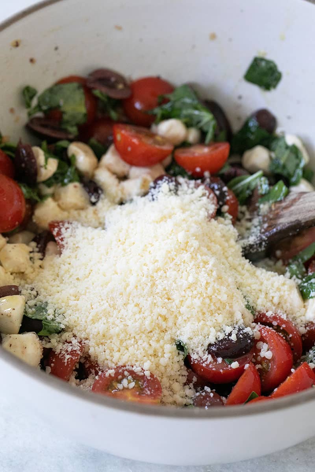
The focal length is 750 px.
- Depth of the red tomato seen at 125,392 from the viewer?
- 0.285 m.
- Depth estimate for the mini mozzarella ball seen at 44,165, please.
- 0.355 m.
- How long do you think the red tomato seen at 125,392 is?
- 0.026 m.
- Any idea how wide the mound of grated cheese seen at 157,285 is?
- 0.114 m.
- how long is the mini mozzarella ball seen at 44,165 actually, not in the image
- 0.016 m.
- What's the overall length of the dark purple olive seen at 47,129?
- 0.024 m.
